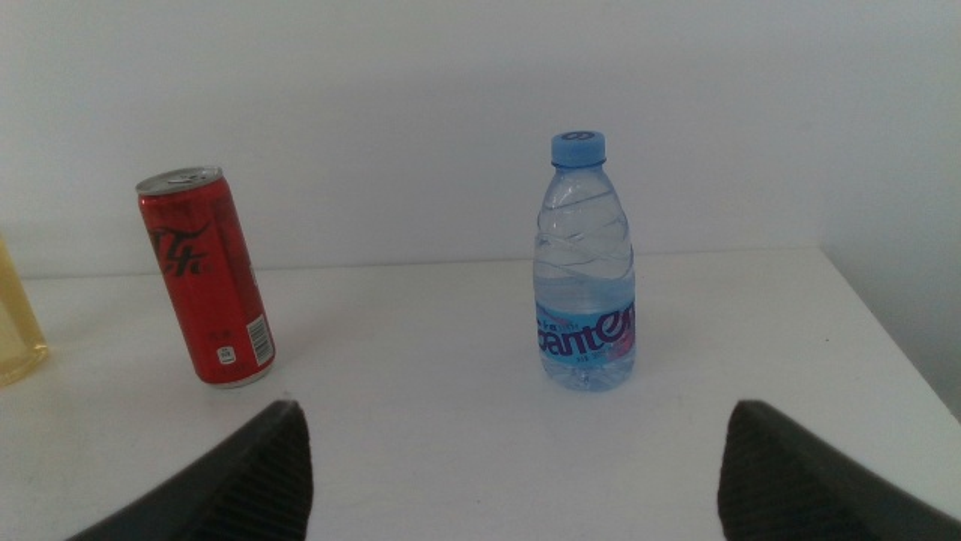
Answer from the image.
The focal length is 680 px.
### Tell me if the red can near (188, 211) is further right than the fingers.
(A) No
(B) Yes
A

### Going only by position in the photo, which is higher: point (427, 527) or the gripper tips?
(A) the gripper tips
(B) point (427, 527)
A

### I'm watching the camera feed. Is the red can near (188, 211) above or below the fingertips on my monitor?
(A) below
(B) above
B

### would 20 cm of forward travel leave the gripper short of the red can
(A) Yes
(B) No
A

